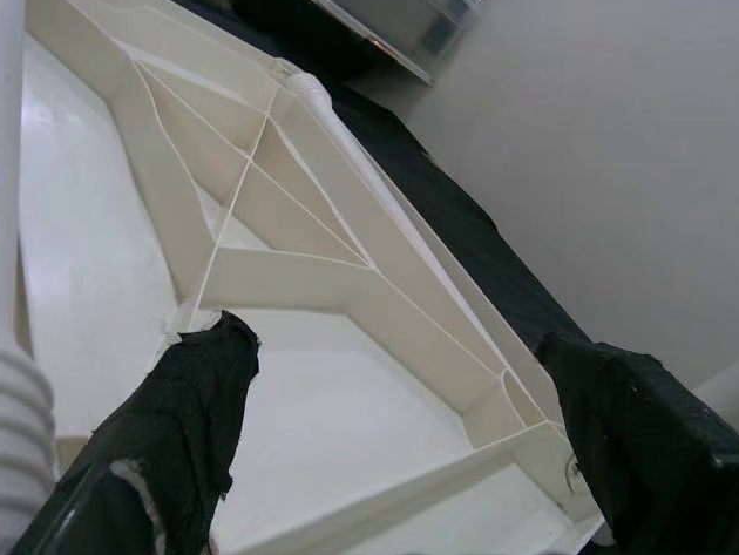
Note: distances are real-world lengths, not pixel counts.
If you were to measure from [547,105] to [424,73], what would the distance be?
227 millimetres

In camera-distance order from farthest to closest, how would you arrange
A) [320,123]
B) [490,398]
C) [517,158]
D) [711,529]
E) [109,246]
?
[517,158] > [320,123] > [490,398] > [109,246] > [711,529]

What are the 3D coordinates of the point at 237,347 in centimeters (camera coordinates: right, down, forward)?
(-2.5, 1.3, 9.1)

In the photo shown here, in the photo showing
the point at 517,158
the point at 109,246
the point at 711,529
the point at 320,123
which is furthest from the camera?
the point at 517,158

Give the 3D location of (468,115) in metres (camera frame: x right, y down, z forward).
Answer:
(0.168, -0.273, 0.799)

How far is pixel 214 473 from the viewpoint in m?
0.077

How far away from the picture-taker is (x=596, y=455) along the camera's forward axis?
8.2 centimetres

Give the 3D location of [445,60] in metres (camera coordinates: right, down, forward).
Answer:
(0.133, -0.379, 0.826)

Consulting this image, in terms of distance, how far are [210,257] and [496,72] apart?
2.395 feet

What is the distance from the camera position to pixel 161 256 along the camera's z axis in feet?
0.645

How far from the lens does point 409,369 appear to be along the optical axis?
0.837 feet

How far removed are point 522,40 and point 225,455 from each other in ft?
2.776

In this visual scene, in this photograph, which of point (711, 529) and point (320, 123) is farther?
point (320, 123)

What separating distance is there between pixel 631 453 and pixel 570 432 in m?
0.019

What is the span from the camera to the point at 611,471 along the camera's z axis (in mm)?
78

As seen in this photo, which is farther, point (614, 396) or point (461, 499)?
point (461, 499)

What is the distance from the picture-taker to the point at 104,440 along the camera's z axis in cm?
6.1

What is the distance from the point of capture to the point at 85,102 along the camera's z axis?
0.791 feet

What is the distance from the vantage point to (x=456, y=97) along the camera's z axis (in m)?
0.811

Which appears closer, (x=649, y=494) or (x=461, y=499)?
(x=649, y=494)

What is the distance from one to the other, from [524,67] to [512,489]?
72.3 centimetres

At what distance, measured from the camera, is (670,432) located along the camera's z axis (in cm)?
6.7

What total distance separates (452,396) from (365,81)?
2.562ft
